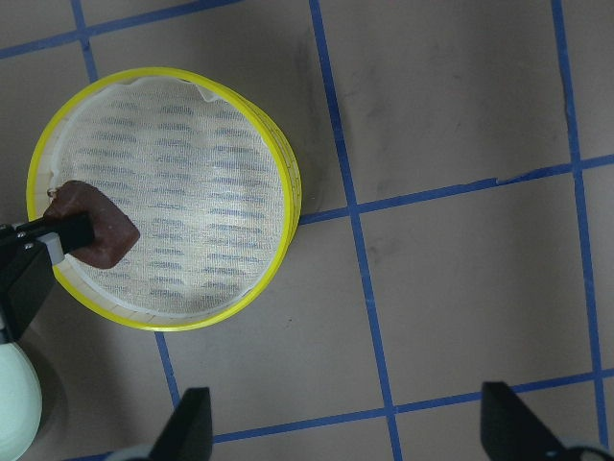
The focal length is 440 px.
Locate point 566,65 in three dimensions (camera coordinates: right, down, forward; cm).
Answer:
(25.7, -16.4, 44.7)

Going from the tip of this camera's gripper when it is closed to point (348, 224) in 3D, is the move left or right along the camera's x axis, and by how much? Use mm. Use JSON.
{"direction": "right", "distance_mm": 28}

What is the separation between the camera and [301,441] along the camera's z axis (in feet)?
1.72

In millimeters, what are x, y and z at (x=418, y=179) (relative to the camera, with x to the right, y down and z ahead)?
(112, -51, 470)

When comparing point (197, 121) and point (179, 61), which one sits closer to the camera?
point (197, 121)

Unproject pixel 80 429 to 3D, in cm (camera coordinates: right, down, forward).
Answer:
(-28.0, 24.3, 53.0)

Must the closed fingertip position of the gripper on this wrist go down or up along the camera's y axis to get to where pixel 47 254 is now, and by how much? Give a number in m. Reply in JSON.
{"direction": "up", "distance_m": 0.045}

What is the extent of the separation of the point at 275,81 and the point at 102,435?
1.512 feet

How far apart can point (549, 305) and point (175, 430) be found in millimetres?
476

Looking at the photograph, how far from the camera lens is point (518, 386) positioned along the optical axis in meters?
0.50

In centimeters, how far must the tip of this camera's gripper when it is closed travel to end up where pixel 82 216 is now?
21.6

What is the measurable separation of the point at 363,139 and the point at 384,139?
2.2 centimetres

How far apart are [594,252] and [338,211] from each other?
279 mm

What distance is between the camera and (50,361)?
51.8 cm

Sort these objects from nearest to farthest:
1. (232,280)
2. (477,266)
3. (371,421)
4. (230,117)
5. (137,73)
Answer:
(137,73) < (230,117) < (232,280) < (477,266) < (371,421)

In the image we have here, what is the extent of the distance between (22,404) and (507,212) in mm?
600

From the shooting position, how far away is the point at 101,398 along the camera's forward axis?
52.3 centimetres

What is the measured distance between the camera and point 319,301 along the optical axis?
49.5cm

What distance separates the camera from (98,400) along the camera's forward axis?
1.718 ft

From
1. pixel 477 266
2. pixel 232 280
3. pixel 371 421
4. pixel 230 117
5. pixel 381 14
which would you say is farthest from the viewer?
pixel 371 421

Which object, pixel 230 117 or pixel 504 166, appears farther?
pixel 504 166

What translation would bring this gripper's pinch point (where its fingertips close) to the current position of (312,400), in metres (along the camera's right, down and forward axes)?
(-0.011, 0.140, 0.354)

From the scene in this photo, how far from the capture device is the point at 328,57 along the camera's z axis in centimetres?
45.3

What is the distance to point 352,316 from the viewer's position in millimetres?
496

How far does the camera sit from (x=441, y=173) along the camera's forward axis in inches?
18.43

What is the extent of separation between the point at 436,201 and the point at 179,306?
0.28 m

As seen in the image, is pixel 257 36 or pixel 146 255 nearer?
pixel 146 255
